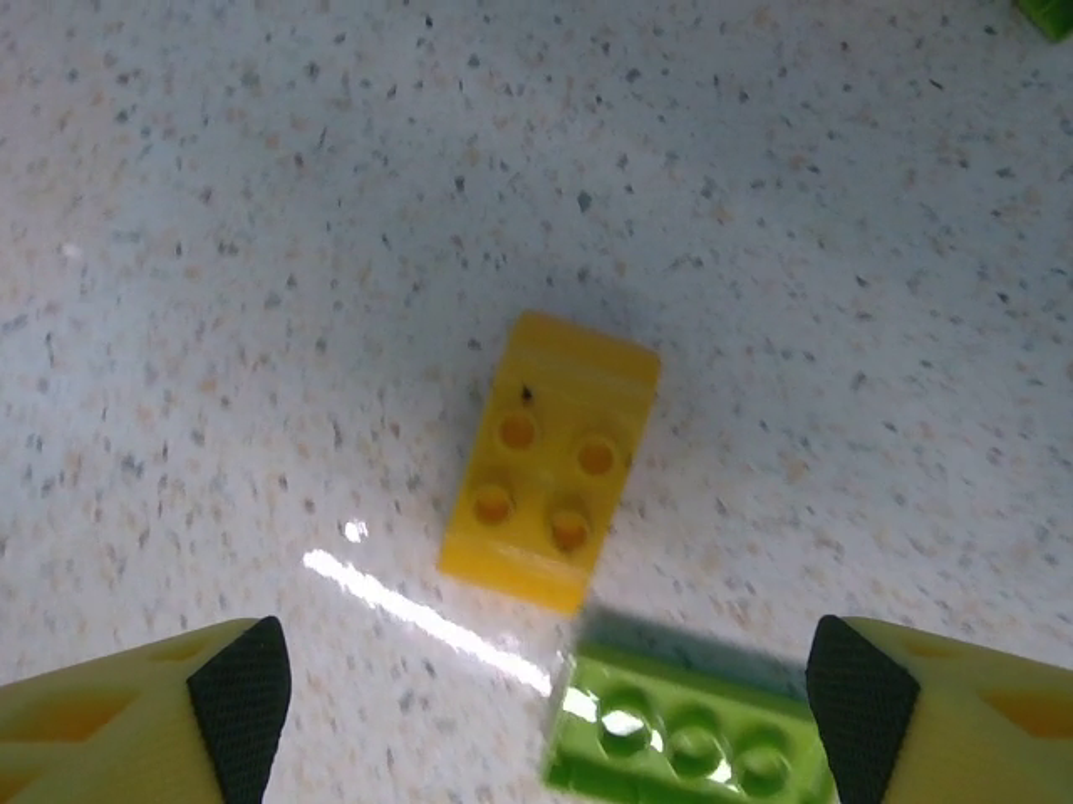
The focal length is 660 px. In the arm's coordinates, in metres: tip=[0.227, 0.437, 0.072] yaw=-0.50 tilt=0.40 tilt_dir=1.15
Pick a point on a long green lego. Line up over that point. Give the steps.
Long green lego: pixel (696, 737)
Where the gripper would land: (554, 571)
Offset right in the image: about 0.031 m
Offset up in the image: about -0.042 m
Image right, in the arm's axes = (cos(yaw), sin(yaw)) = (cos(-0.50), sin(-0.50)) = (0.878, -0.479)
Image up, in the arm's axes = (-sin(yaw), cos(yaw)) = (0.479, 0.878)
Move = offset right * image right + offset up * image up = 0.031 * (0.878, -0.479) + (-0.042) * (0.479, 0.878) = (0.007, -0.052) m
Target = tip + move = (0.227, 0.437) + (0.007, -0.052) = (0.234, 0.385) m
Distance to move = sqrt(0.007^2 + (-0.052)^2) = 0.052 m
Lined up already (within 0.02 m)? 0.052 >= 0.02, so no
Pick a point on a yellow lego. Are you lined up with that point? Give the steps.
Yellow lego: pixel (552, 458)
Where the gripper would land: (554, 571)
Offset right in the image: about 0.000 m
Offset up in the image: about 0.023 m
Image right, in the arm's axes = (cos(yaw), sin(yaw)) = (cos(-0.50), sin(-0.50)) = (0.878, -0.479)
Image up, in the arm's axes = (-sin(yaw), cos(yaw)) = (0.479, 0.878)
Move = offset right * image right + offset up * image up = 0.000 * (0.878, -0.479) + 0.023 * (0.479, 0.878) = (0.011, 0.020) m
Target = tip + move = (0.227, 0.437) + (0.011, 0.020) = (0.238, 0.457) m
Distance to move = sqrt(0.011^2 + 0.020^2) = 0.023 m
Lined up (within 0.02 m)? 0.023 >= 0.02, so no
